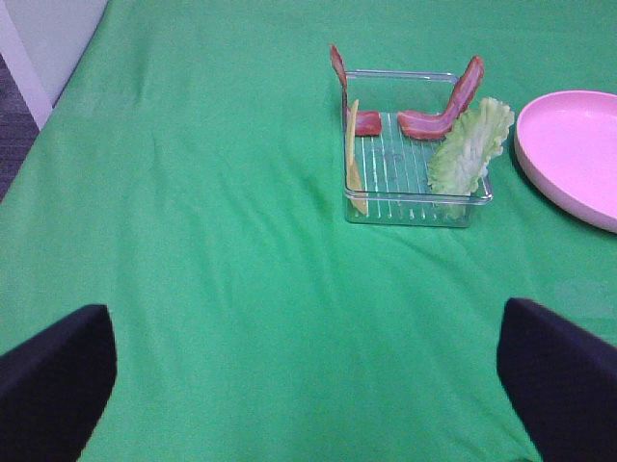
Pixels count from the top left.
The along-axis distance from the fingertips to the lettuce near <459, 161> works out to 35cm.
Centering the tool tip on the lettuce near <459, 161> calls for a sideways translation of 16cm right.
